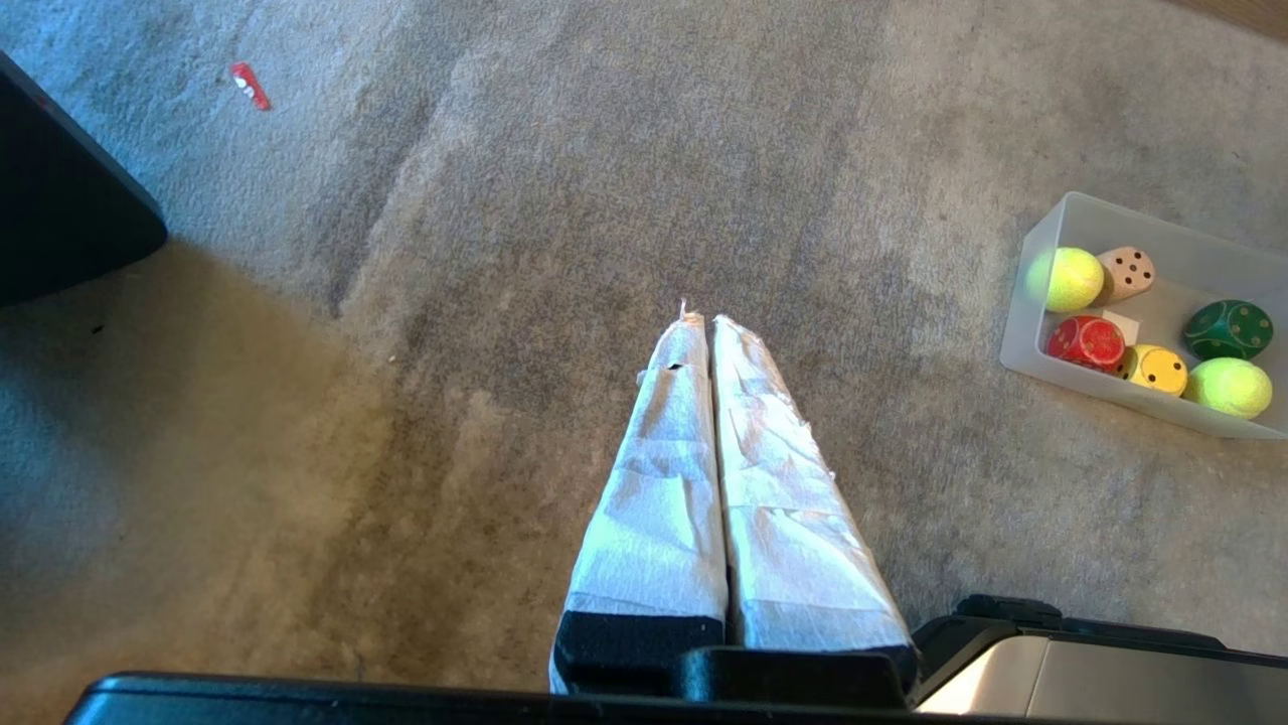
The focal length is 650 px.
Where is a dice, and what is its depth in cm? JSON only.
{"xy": [1228, 328], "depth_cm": 64.5}
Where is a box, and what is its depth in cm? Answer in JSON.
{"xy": [1210, 270], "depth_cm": 68.3}
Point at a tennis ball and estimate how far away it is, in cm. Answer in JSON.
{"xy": [1232, 389], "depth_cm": 62.4}
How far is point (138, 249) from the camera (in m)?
0.649
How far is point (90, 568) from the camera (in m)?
0.599
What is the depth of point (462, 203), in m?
0.692
